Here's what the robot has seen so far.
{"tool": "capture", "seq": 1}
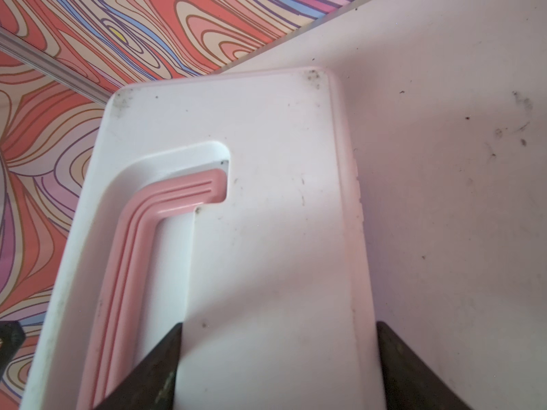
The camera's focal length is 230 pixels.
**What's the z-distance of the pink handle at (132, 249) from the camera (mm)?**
109 mm

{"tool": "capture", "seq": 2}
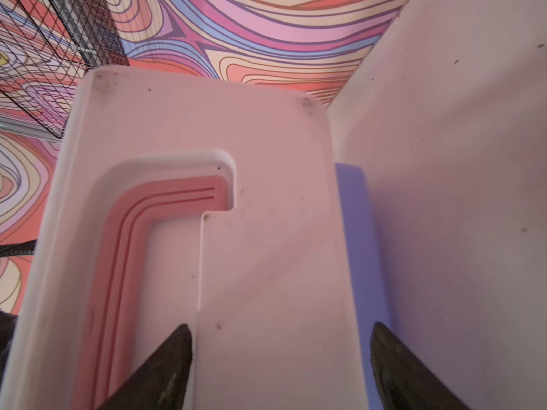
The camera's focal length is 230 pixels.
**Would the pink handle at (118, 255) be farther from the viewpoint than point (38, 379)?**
Yep

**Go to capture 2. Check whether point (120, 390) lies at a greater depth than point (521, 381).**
Nope

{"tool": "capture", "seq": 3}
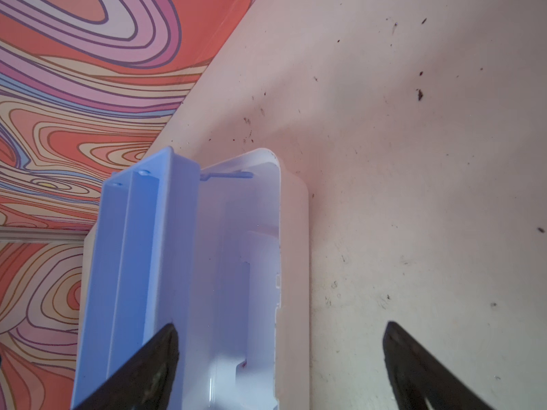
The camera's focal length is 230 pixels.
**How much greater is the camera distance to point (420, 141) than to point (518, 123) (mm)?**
32 mm

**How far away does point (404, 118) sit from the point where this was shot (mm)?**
170 mm

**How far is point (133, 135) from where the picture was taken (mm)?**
523 mm

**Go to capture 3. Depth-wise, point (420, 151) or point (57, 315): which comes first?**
Point (420, 151)

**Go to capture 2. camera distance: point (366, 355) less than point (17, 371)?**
Nope

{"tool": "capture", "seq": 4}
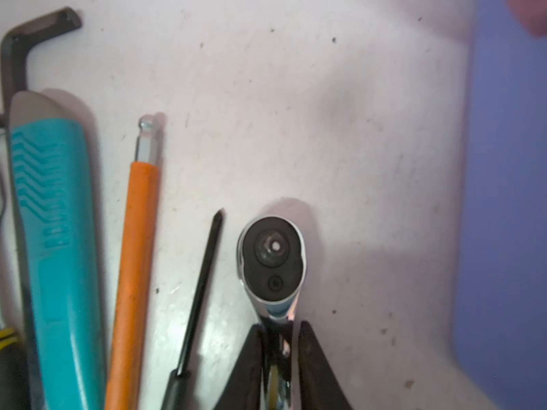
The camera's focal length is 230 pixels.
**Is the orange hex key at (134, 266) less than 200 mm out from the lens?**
Yep

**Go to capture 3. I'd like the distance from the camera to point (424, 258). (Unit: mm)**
150 mm

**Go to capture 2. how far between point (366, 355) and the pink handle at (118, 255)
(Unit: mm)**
187 mm

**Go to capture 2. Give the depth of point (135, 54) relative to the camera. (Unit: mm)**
472 mm

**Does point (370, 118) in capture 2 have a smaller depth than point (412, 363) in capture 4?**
Nope

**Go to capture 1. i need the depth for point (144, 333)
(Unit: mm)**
101 mm

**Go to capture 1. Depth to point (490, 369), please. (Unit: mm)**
134 mm

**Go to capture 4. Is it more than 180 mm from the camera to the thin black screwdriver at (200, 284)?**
Nope

